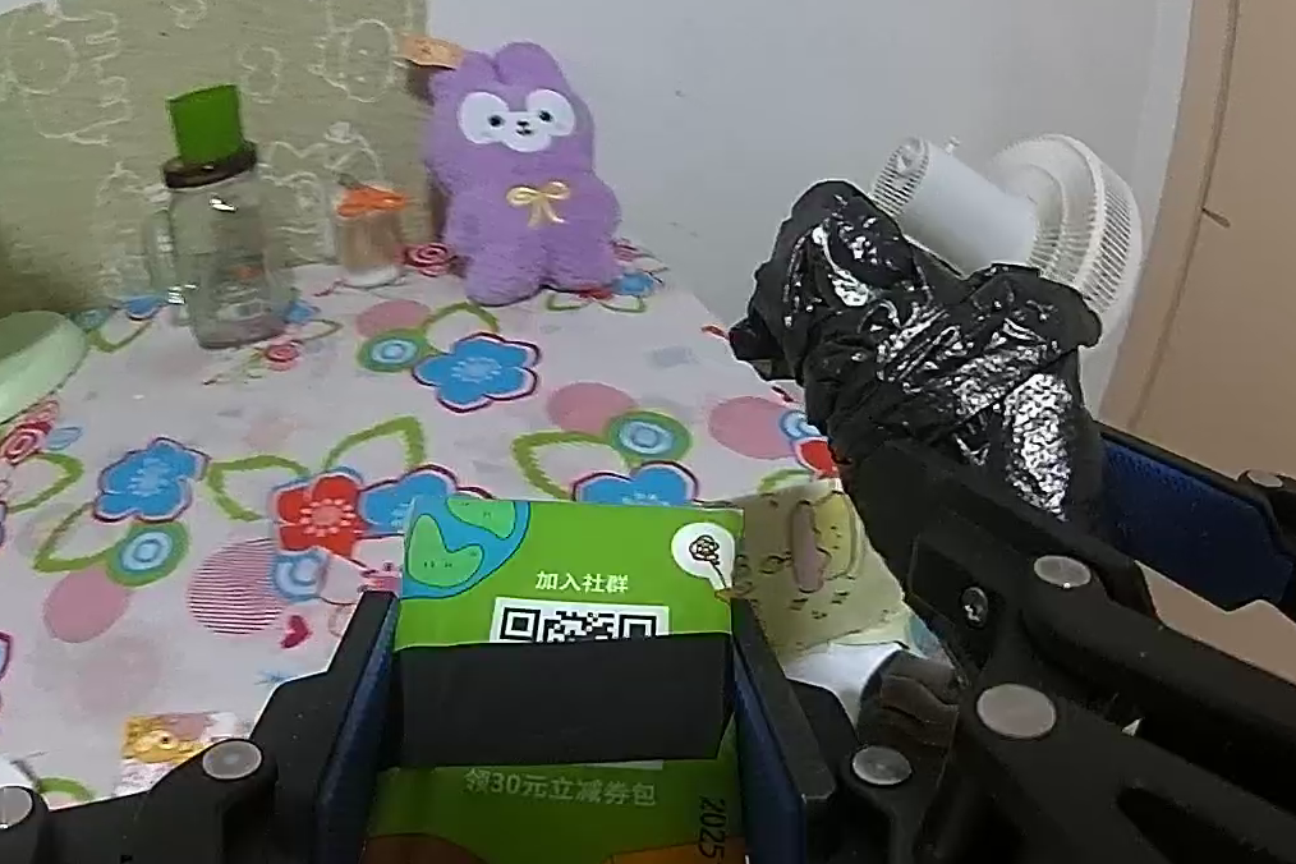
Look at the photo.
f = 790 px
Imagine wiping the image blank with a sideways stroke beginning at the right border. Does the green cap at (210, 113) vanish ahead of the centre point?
No

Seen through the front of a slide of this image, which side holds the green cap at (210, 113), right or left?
Left

